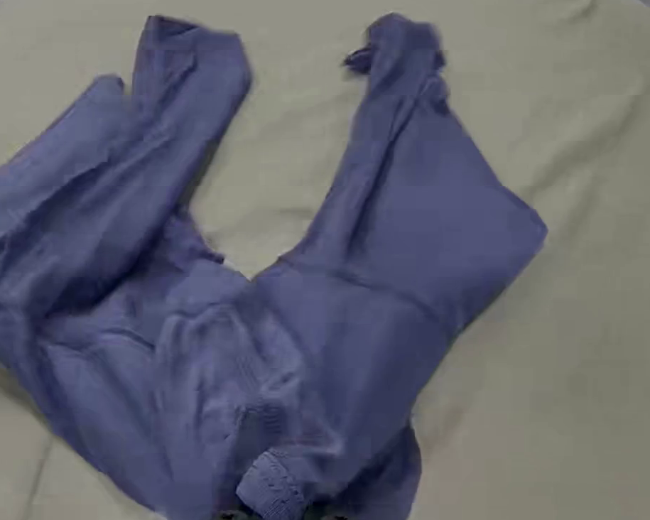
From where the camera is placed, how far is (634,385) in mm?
207

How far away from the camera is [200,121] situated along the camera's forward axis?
1.031ft

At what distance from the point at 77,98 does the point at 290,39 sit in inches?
9.41

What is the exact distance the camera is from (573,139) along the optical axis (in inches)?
12.70

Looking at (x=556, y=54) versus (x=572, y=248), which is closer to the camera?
(x=572, y=248)

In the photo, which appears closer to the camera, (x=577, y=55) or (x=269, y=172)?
(x=269, y=172)

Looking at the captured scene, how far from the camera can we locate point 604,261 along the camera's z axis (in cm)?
25.0

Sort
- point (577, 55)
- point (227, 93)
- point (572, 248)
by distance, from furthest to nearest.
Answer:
point (577, 55) > point (227, 93) > point (572, 248)

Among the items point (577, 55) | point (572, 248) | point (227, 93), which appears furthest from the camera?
point (577, 55)

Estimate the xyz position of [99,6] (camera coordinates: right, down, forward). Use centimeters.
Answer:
(-38.1, -47.8, 56.7)

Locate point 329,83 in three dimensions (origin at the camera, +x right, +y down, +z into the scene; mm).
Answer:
(7, -163, 355)

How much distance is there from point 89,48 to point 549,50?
59.6 cm

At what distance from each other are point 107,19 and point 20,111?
244mm

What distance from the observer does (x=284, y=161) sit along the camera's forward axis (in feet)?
0.954

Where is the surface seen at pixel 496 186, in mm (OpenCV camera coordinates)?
(126, -57, 282)

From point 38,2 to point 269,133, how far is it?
920 millimetres

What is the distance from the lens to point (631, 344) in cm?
21.9

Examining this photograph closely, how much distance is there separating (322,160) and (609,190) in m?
0.242

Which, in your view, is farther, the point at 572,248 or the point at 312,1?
the point at 312,1

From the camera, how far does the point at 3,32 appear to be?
23.81 inches

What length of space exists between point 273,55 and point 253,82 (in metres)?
0.062

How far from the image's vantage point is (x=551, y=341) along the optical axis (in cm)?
22.4

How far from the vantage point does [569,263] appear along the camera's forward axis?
0.815 feet
